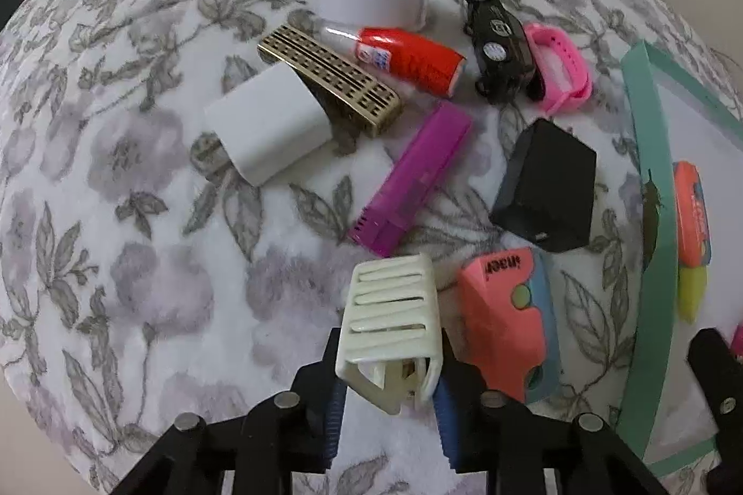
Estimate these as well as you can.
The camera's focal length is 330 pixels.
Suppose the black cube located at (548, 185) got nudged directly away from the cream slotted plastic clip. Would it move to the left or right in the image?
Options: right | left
right
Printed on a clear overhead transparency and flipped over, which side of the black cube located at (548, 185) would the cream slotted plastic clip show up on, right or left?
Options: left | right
right
